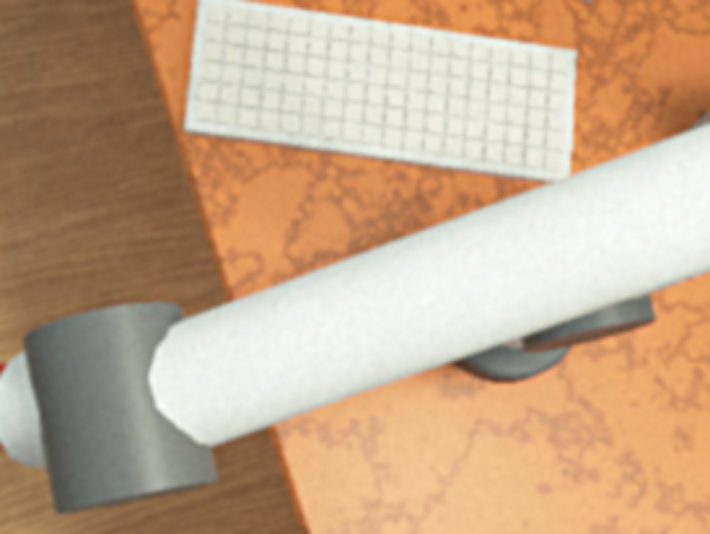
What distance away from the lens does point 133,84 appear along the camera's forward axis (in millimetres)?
1780

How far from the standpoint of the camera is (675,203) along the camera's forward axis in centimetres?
67.1

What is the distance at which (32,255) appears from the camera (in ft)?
5.53

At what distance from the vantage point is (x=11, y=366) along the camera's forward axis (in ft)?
2.38

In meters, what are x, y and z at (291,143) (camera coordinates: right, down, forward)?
(-0.058, -0.110, 1.098)

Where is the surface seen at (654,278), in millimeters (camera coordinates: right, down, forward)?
(163, 8, 686)

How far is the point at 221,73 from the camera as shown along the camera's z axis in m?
1.10

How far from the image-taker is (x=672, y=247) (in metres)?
0.67

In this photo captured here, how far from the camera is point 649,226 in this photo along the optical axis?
0.67 meters

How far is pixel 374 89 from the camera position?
1.12 metres

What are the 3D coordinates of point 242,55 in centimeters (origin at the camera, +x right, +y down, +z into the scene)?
(-10.3, -19.0, 110.3)

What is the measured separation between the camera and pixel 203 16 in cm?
110.7
